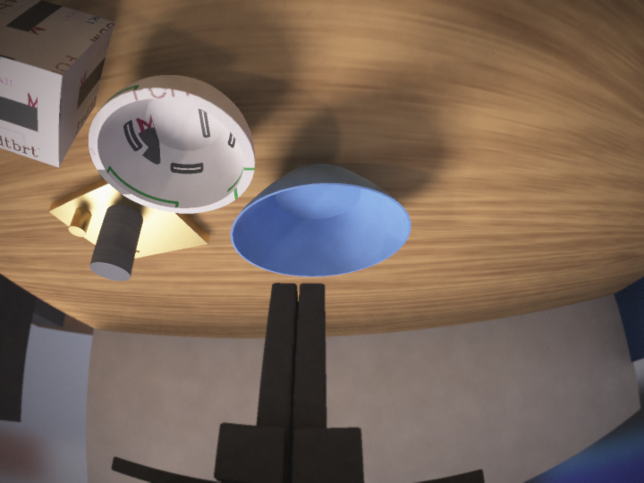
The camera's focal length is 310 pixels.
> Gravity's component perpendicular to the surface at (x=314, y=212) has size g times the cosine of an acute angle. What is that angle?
0 degrees
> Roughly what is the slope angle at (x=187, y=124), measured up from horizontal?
0 degrees
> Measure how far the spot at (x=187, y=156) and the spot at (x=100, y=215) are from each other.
105 mm
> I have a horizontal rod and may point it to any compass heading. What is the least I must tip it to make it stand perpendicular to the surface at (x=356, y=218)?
38 degrees
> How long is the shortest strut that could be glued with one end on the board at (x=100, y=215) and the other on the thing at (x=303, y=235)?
54 mm
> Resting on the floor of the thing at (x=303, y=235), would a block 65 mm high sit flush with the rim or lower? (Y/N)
N
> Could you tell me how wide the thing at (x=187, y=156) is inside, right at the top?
73 mm
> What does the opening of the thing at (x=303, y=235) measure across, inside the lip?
109 mm
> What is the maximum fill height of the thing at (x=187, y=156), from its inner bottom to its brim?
29 mm
